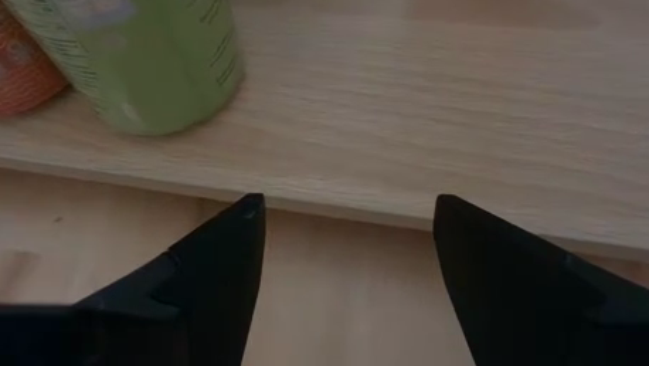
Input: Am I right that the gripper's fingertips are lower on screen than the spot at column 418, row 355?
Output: no
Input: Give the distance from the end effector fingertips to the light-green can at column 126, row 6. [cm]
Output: 8.8 cm
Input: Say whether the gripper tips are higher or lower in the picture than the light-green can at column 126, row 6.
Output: lower
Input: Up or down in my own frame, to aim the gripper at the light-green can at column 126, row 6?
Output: up
